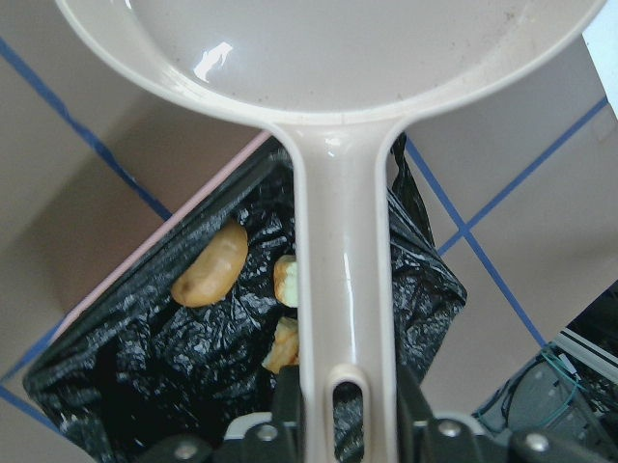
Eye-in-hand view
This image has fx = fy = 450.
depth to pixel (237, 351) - 441 millimeters.
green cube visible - Nope.
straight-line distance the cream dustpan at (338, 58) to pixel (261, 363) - 339 millimeters.
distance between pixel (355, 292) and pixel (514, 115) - 433 millimeters.
